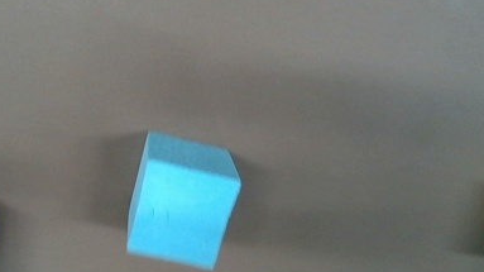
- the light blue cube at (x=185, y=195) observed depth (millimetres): 297
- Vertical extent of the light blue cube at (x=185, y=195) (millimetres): 59
